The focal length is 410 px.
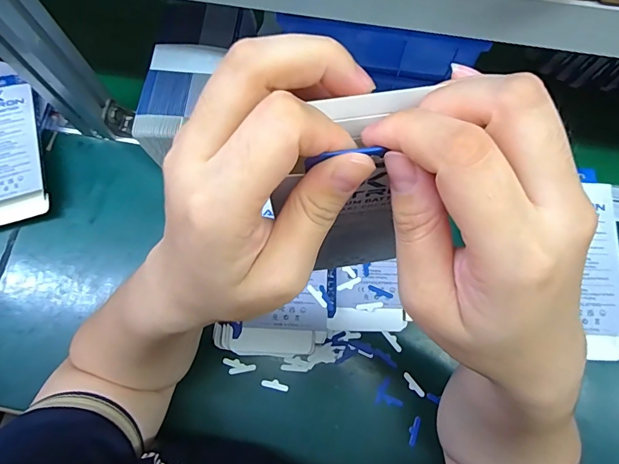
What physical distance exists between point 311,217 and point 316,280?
0.253 m

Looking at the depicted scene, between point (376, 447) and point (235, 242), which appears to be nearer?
point (235, 242)

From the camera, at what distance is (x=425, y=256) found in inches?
5.72

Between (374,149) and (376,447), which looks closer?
(374,149)

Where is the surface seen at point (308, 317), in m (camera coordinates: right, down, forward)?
(-0.001, 0.081, 0.386)

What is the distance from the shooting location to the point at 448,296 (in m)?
0.147

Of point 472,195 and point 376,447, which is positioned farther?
point 376,447

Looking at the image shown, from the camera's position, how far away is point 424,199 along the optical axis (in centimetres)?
14.1

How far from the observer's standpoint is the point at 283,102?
0.123 meters

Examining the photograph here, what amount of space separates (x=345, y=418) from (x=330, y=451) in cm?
3.2

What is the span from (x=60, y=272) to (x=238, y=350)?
21.7cm

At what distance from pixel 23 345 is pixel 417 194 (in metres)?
0.445

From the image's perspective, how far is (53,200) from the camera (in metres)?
0.448

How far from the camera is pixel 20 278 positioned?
1.409 ft

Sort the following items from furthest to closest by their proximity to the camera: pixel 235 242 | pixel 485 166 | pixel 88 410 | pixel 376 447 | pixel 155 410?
pixel 376 447, pixel 155 410, pixel 88 410, pixel 235 242, pixel 485 166

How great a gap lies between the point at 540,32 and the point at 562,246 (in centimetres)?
23.5

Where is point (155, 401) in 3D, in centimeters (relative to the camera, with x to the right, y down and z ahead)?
(-12.8, 14.1, 33.6)

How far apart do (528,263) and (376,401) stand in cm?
31.3

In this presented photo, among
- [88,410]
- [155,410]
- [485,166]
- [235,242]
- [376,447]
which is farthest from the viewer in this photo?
[376,447]

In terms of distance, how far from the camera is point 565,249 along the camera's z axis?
4.97 inches

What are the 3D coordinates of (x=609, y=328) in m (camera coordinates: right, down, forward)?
(0.253, 0.082, 0.343)

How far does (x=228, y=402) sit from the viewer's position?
389 mm

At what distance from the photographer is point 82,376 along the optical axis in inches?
12.42
